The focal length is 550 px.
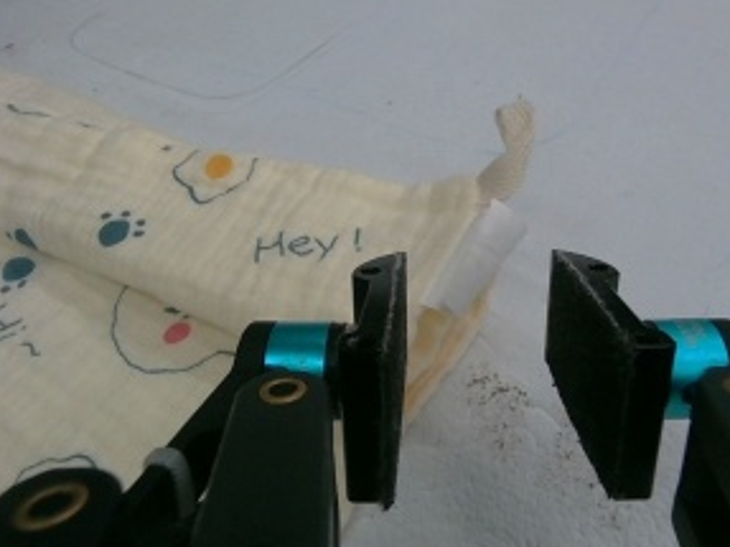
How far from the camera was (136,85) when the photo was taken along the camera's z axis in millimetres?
281

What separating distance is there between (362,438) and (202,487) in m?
0.020

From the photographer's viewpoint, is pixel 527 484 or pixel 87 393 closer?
pixel 527 484

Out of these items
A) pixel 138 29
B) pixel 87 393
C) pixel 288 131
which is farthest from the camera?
pixel 138 29

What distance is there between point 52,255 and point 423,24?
0.201 meters

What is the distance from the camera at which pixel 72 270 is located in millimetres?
205

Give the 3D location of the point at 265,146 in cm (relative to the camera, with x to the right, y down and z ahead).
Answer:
(-4.0, -5.3, 23.5)

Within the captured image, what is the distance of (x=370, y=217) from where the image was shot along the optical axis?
0.163 meters

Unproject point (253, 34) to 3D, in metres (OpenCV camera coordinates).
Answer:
(-0.058, -0.126, 0.299)

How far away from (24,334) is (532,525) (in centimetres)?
16.7

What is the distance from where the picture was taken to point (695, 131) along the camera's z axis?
20.4 centimetres

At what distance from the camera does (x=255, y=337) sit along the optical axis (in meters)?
0.081

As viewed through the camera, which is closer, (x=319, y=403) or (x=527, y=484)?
(x=319, y=403)

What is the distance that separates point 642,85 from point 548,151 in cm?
6.2

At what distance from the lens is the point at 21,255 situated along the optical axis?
21.4 centimetres

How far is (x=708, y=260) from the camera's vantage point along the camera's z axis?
16.6 cm

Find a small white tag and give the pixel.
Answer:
(469, 263)

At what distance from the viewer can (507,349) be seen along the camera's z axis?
158mm
